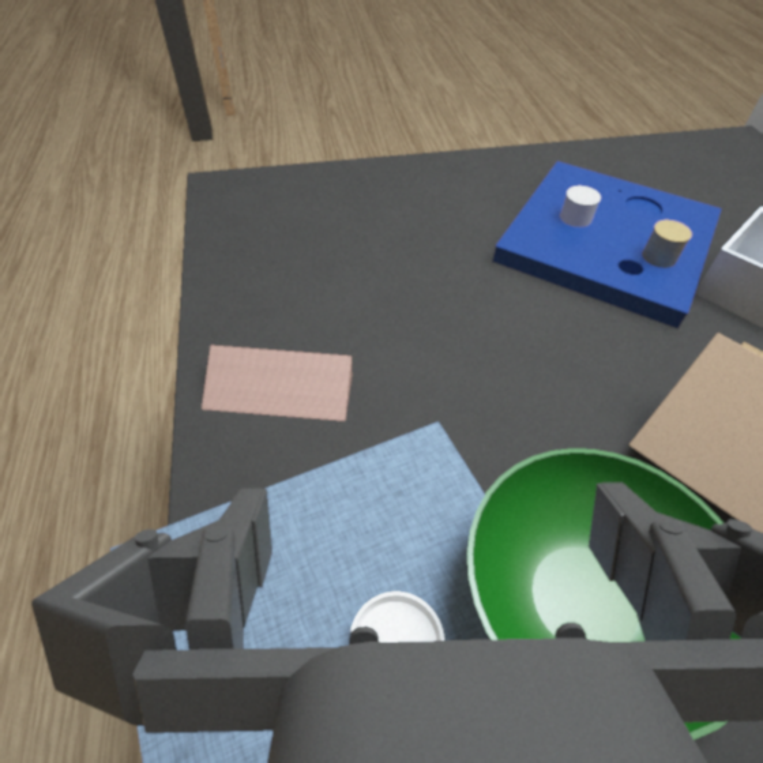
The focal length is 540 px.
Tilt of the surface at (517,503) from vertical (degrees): 36
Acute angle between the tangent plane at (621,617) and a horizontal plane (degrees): 0
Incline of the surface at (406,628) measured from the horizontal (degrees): 0
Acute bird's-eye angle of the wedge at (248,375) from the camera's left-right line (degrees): 5
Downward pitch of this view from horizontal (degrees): 51
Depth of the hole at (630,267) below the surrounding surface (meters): 0.017
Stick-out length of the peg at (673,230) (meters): 0.035
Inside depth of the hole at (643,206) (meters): 0.005
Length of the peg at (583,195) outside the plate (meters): 0.030
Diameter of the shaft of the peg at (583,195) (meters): 0.037
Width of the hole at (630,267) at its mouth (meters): 0.027
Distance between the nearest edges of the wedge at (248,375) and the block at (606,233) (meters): 0.230
